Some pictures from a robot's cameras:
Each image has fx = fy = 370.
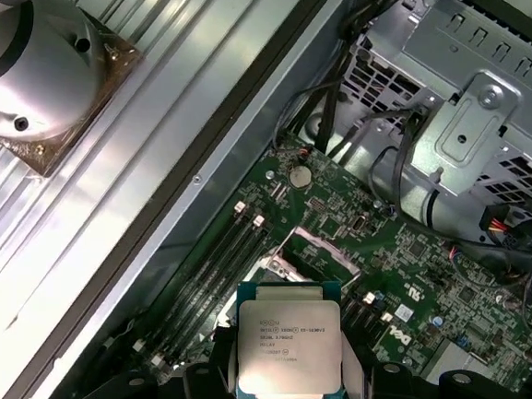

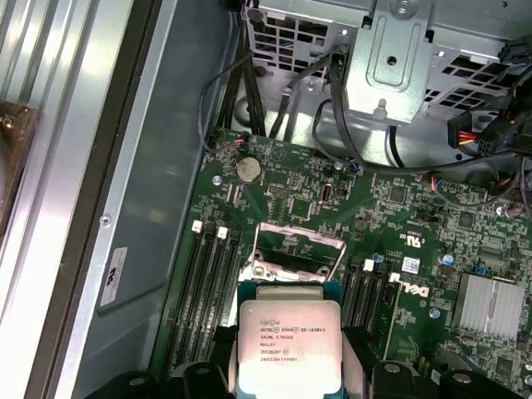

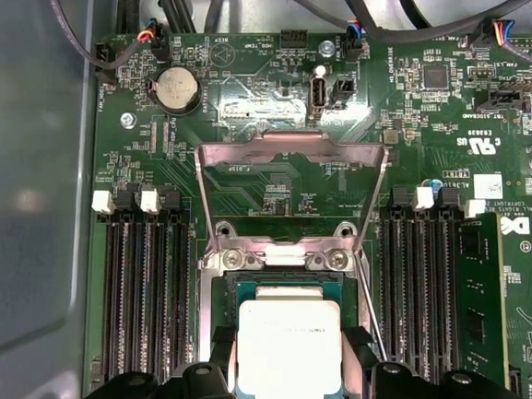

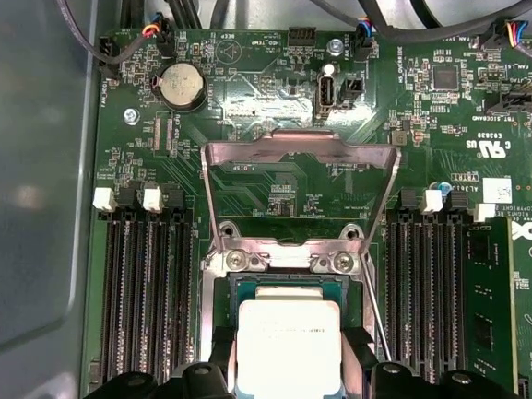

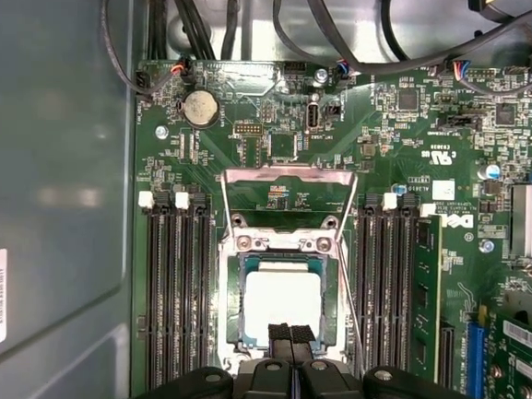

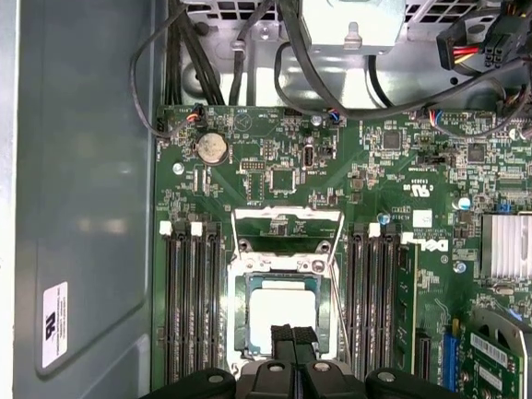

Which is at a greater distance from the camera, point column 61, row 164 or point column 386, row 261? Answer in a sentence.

Of the two, point column 61, row 164 and point column 386, row 261, the farther is point column 386, row 261.

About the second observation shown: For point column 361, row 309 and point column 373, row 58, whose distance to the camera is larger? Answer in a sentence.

Of the two, point column 361, row 309 and point column 373, row 58, the farther is point column 361, row 309.

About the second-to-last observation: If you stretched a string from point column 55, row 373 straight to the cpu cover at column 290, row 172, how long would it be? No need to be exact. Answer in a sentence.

The actual distance between point column 55, row 373 and the cpu cover at column 290, row 172 is close to 148 mm.

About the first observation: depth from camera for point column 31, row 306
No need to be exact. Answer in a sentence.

The picture puts point column 31, row 306 at a depth of 345 mm.

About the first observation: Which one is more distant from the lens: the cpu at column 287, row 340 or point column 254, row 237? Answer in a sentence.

Of the cpu at column 287, row 340 and point column 254, row 237, the one with the larger depth is point column 254, row 237.

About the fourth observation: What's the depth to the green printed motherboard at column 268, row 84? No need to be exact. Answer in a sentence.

In camera coordinates, the green printed motherboard at column 268, row 84 has a depth of 170 mm.

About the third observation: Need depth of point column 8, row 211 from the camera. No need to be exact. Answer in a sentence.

Point column 8, row 211 lies at roughly 121 mm from the camera.

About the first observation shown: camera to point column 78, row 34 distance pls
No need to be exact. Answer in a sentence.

From the lens, point column 78, row 34 is about 336 mm away.

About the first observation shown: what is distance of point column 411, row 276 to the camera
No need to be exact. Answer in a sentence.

The estimated depth of point column 411, row 276 from the camera is 323 mm.

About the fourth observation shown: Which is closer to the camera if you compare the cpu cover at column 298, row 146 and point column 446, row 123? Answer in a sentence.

Comparing how far the cpu cover at column 298, row 146 and point column 446, row 123 are from the camera, the nearer is the cpu cover at column 298, row 146.

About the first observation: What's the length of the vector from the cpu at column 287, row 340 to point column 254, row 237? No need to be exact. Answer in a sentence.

The 3D distance between the cpu at column 287, row 340 and point column 254, row 237 comes to 185 mm.

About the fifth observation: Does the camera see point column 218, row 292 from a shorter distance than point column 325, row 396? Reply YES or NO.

NO

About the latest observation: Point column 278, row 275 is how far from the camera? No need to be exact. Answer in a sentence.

Along the camera's viewing axis, point column 278, row 275 is 247 mm out.

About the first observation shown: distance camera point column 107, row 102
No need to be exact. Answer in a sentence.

The distance between the lens and point column 107, row 102 is 362 mm.

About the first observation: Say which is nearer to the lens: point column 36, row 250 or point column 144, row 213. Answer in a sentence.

Of point column 36, row 250 and point column 144, row 213, the shallower in depth is point column 144, row 213.

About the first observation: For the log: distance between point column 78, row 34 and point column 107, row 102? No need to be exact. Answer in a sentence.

The actual distance between point column 78, row 34 and point column 107, row 102 is close to 65 mm.

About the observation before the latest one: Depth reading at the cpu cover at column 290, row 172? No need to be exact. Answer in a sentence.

In camera coordinates, the cpu cover at column 290, row 172 has a depth of 213 mm.

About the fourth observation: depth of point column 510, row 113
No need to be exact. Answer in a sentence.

Point column 510, row 113 appears at a camera distance of 167 mm.

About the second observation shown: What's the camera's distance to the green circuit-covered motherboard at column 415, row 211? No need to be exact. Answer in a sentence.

The camera sees the green circuit-covered motherboard at column 415, row 211 at a depth of 295 mm.

